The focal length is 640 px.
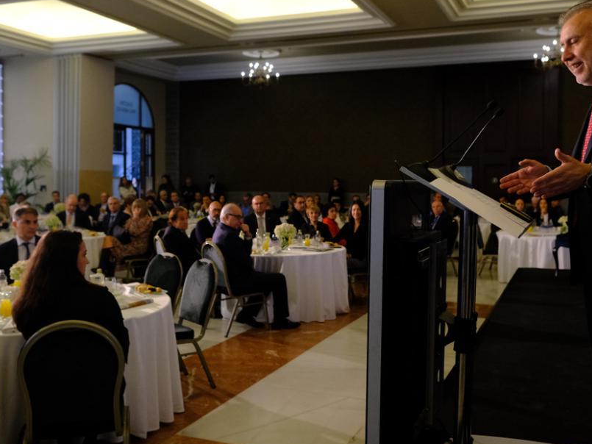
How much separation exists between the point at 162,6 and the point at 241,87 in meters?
7.31

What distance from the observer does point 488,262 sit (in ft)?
36.3

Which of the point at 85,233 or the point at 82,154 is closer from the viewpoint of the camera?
the point at 85,233

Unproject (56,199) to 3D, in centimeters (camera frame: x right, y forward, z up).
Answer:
(-438, 1204, 41)

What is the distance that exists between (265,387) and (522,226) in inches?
126

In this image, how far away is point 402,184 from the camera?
1.98m

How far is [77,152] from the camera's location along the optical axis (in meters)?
12.6

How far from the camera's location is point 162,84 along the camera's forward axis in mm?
17381

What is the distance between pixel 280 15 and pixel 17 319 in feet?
28.8

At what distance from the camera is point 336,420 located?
12.6 ft

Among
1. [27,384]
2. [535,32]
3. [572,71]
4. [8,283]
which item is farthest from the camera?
[535,32]

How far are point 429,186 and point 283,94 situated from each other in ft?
49.0

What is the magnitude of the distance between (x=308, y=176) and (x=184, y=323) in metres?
10.0

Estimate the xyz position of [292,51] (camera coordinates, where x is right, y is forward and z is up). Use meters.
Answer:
(-0.08, 14.93, 3.97)

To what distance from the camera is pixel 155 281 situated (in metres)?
4.45

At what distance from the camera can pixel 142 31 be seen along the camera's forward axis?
11.3m

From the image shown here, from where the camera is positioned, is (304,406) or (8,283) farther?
(8,283)

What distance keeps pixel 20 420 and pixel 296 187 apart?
13.4 metres

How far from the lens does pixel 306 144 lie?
16.2 meters

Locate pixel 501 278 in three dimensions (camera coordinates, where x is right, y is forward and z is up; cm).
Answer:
(289, 895, -80)

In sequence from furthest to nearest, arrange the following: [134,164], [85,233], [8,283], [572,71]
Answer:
1. [134,164]
2. [85,233]
3. [8,283]
4. [572,71]

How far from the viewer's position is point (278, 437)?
3.62m

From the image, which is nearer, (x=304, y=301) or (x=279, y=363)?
(x=279, y=363)
